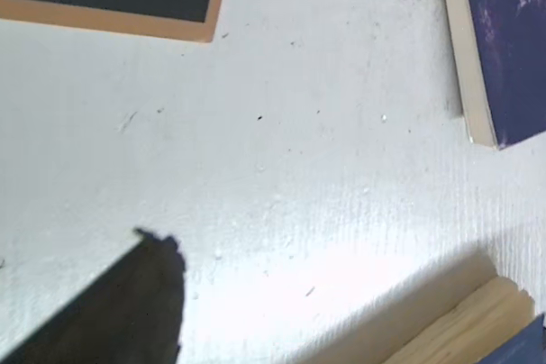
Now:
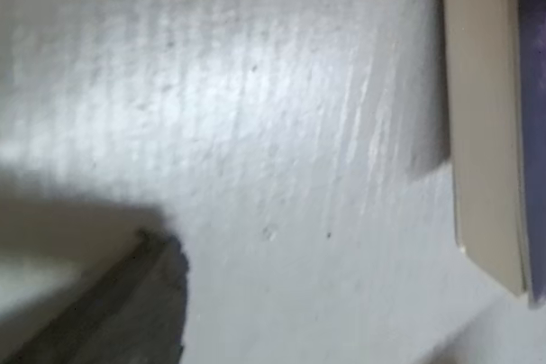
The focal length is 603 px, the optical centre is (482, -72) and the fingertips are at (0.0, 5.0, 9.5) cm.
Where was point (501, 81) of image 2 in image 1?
[469, 40]
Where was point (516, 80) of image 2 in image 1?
[474, 37]
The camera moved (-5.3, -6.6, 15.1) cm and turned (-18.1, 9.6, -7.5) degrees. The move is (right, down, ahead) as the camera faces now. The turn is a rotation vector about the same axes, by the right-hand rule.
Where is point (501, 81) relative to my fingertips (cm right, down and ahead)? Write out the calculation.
Same point in image 1: (469, 40)
Lens distortion: small
Without the rotation = (469, 40) rotated by (18.1, -9.6, 7.5) degrees = (364, -161)
Parallax in y = -161 - 81 = -242 px
Pixels from centre = -161 - (-72) = -89 px
Depth = (focal length * move down - pixels from centre * move ahead) / parallax = (603 * (-6.6) - (-89) * 15.1) / (-242) = (-3979.8 - (-1343.9)) / (-242) = -2635.9 / (-242) = 10.9 cm
Right of the camera ≈ 0.3 cm
Down from the camera ≈ 2.6 cm
From the fingertips = (right, down, depth) - fingertips = (0.3, 2.6, 10.9) - (0.0, 5.0, 9.5) = (0.3, -2.4, 1.4) cm
Is that point where the fingertips would close? no
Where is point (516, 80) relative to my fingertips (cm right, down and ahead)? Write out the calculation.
Same point in image 1: (474, 37)
Lens distortion: small
Without the rotation = (474, 37) rotated by (18.1, -9.6, 7.5) degrees = (370, -164)
Parallax in y = -164 - 80 = -244 px
Pixels from centre = -164 - (-72) = -92 px
Depth = (focal length * move down - pixels from centre * move ahead) / parallax = (603 * (-6.6) - (-92) * 15.1) / (-244) = (-3979.8 - (-1389.2)) / (-244) = -2590.6 / (-244) = 10.6 cm
Right of the camera ≈ 0.6 cm
Down from the camera ≈ 2.5 cm
From the fingertips = (right, down, depth) - fingertips = (0.6, 2.5, 10.6) - (0.0, 5.0, 9.5) = (0.6, -2.5, 1.1) cm
Is that point where the fingertips would close? no
